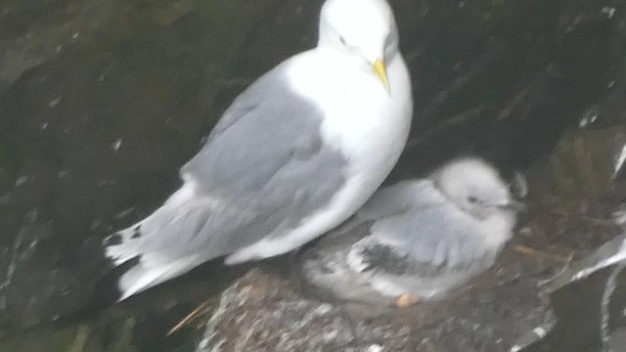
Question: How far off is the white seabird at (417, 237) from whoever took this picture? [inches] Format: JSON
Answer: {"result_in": 42.2}

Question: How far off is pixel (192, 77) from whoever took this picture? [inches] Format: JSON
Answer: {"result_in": 37.6}

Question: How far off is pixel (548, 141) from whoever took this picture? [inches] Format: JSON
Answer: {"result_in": 42.7}

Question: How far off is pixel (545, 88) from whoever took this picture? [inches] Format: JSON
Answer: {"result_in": 42.1}

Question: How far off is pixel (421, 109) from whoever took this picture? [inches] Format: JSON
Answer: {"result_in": 40.7}

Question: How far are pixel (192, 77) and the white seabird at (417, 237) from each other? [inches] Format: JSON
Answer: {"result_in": 10.4}

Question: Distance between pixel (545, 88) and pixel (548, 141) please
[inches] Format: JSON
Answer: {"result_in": 2.0}

